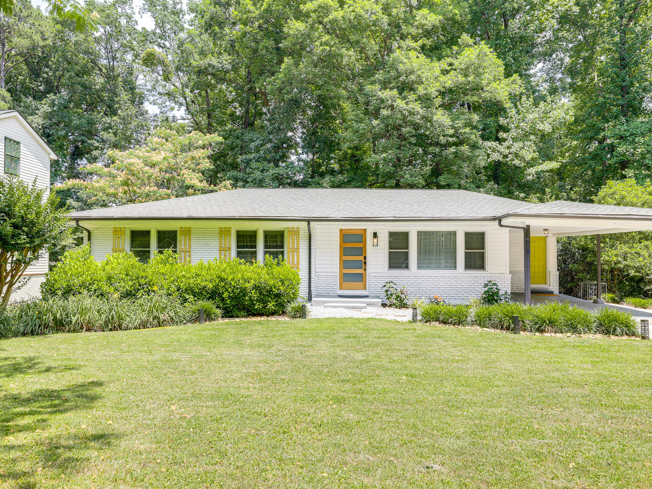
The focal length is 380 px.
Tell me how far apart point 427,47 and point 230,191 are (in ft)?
51.7

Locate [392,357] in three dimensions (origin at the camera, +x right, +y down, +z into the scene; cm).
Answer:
(105, 179, 593)

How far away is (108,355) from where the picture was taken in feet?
19.4

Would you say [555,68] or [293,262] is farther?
[555,68]

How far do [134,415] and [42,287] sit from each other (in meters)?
6.92

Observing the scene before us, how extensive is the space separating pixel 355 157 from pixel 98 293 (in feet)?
60.9

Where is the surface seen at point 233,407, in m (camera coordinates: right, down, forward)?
(-0.99, 1.74, 3.99)

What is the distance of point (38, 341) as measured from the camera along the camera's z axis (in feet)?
22.6

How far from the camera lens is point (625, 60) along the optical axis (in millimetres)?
20342

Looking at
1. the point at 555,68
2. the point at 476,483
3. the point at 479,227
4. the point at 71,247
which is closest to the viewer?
the point at 476,483

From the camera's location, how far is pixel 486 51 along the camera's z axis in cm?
1906

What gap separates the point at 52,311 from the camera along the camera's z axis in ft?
25.6

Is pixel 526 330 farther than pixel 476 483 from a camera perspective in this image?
Yes

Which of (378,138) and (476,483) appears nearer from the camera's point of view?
(476,483)

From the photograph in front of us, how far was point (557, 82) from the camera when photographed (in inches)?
957

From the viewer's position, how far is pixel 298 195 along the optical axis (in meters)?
14.8

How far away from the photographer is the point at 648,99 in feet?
66.7

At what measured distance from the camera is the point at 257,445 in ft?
10.6

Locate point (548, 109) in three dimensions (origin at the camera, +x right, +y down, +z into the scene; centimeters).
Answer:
(1144, -694, 1929)

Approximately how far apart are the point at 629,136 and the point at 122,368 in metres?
23.7

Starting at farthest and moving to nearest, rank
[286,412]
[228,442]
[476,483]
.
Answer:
1. [286,412]
2. [228,442]
3. [476,483]

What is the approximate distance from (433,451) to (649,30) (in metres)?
27.1

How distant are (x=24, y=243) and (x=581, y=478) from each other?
9753mm
